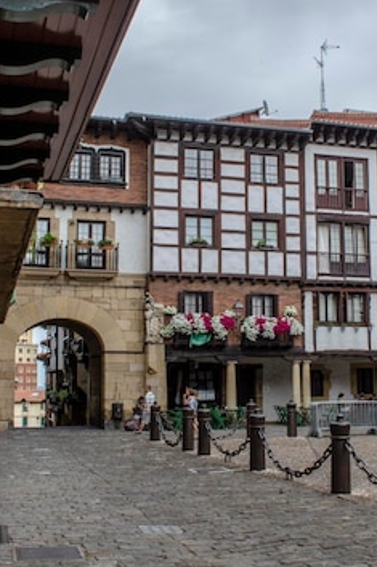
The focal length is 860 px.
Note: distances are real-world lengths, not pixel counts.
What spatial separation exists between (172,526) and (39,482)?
15.0 feet

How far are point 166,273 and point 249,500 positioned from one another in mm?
19845

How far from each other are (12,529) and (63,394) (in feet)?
97.4

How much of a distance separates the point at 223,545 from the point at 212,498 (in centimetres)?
310

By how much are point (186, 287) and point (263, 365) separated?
16.6 feet

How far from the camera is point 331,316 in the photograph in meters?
32.5

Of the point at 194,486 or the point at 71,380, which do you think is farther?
the point at 71,380

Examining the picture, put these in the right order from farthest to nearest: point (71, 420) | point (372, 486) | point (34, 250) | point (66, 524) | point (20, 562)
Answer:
point (71, 420) > point (34, 250) > point (372, 486) > point (66, 524) > point (20, 562)

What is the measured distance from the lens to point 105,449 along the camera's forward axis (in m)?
20.0

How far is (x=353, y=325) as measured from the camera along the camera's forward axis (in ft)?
107

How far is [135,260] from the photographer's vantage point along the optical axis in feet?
100

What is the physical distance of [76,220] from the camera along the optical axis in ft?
98.3

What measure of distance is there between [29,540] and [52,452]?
11.3 meters

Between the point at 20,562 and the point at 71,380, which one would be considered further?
the point at 71,380

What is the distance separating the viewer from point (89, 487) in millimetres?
12427

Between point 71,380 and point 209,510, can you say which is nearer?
point 209,510

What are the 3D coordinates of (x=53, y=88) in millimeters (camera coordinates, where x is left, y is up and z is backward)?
(716, 1039, -4634)

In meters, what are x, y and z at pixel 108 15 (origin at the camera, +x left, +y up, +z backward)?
(0.36, 1.22, -3.92)

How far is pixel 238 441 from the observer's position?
21607 mm

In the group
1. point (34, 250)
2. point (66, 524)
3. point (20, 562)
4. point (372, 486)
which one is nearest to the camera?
point (20, 562)

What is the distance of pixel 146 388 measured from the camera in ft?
96.9

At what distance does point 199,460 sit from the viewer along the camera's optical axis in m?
16.5

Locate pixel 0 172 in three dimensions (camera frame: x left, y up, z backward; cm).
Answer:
(135, 81, -630)
